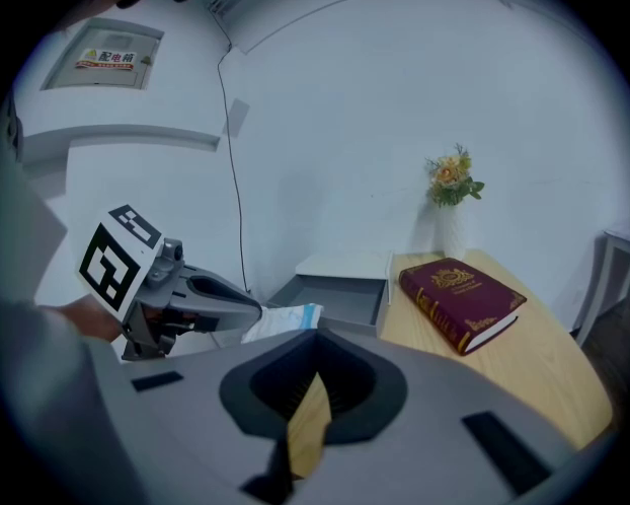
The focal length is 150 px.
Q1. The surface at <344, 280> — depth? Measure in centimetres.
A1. 35.2 centimetres

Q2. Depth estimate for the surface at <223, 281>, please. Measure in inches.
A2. 7.2 inches

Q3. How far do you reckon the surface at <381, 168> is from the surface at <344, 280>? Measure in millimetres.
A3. 405 millimetres

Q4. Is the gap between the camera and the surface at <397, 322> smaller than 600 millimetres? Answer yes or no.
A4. yes

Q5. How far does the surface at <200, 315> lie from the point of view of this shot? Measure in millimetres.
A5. 116 millimetres

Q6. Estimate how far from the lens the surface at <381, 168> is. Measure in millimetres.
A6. 467 millimetres

